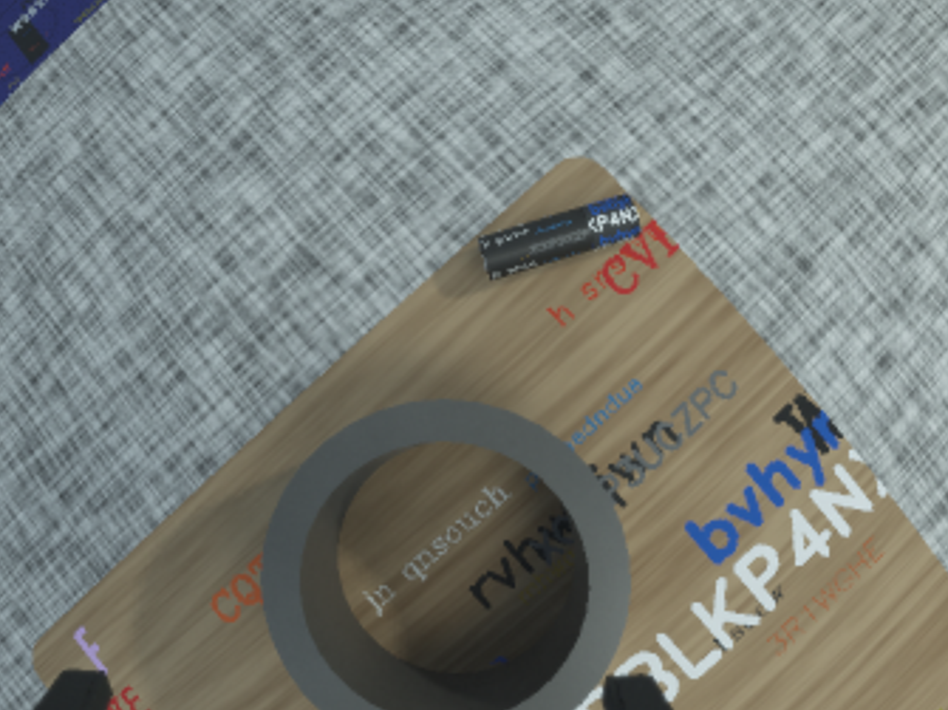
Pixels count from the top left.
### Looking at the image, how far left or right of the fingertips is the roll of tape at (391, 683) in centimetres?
Around 0.4 centimetres right.

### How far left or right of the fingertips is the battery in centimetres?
My estimate is 5.5 centimetres right.

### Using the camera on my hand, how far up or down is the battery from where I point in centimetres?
Shift 2.6 centimetres up to line up.

